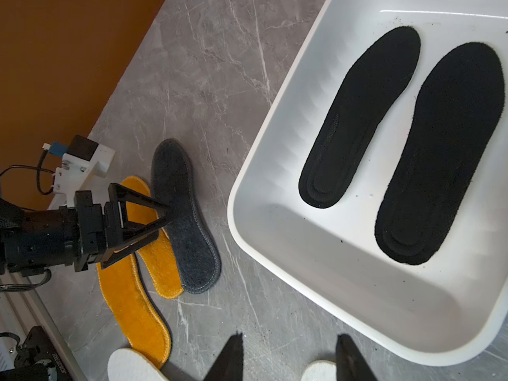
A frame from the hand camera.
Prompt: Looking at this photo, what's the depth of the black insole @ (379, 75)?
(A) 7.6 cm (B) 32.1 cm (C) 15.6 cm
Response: B

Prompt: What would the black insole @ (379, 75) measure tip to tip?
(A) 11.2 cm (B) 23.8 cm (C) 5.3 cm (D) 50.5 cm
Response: B

